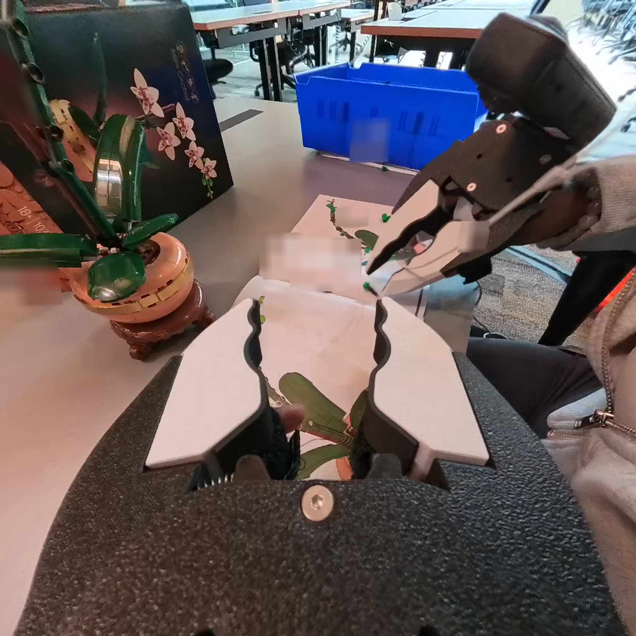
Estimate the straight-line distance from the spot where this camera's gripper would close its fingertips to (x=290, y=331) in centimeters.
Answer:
10.3

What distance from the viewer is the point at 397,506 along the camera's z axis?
4.9 cm

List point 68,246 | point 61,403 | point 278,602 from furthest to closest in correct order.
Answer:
1. point 61,403
2. point 68,246
3. point 278,602

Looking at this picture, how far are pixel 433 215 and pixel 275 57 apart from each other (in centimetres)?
363.1

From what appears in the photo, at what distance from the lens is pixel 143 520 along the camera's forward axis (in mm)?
51

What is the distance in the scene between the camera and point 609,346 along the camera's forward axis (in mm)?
180

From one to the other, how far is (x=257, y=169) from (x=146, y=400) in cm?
49.1

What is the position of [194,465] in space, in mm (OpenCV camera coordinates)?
(-28, 33, 60)

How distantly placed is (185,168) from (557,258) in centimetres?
172.6

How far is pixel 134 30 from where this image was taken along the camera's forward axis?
246 millimetres

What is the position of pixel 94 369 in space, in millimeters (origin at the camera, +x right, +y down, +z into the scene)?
(-186, 43, 221)

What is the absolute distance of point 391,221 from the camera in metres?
0.241

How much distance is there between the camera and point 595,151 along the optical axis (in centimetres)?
211.3

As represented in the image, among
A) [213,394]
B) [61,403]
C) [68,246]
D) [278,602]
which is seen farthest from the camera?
[61,403]

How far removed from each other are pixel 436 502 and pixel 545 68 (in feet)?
0.582

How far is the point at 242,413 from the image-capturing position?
0.233 feet

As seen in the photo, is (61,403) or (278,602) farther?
(61,403)

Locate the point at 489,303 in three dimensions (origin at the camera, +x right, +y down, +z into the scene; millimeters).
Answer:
(759, -64, 1179)

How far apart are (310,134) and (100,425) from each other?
0.515m

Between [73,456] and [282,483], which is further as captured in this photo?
[73,456]

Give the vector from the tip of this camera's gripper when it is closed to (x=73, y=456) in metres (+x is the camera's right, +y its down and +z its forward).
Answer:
(-0.165, 0.102, 0.035)

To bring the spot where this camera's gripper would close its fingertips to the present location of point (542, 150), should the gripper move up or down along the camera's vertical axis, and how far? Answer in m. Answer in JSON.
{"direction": "up", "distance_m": 0.102}

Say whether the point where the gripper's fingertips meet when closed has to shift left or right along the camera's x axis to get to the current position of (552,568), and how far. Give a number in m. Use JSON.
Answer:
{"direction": "right", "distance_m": 0.039}

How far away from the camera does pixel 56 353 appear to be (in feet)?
0.761

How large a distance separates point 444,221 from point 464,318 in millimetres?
91

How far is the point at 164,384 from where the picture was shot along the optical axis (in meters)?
0.080
